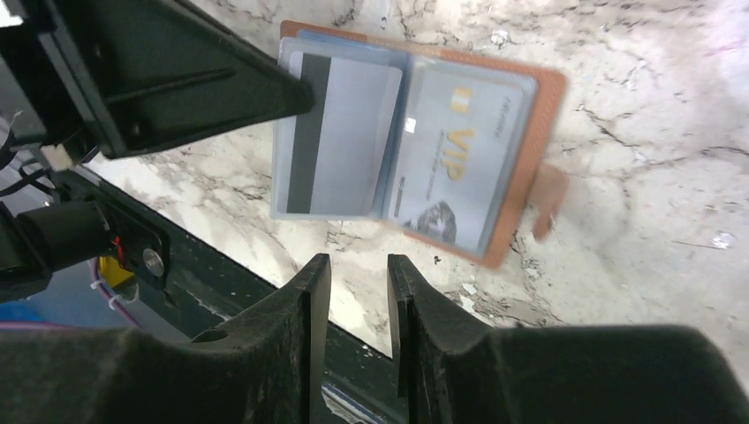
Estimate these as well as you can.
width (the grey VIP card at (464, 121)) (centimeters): 5.5
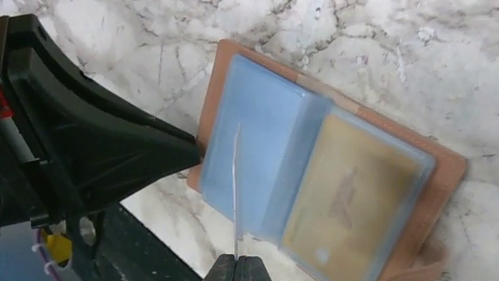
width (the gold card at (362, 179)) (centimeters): 6.0
